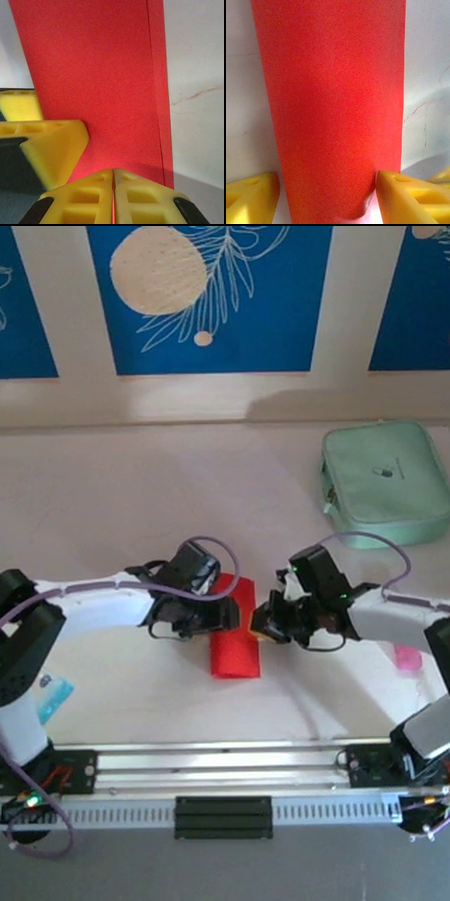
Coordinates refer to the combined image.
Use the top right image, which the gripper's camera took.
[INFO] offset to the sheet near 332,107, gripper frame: right: 2 mm, then up: 39 mm, then forward: 3 mm
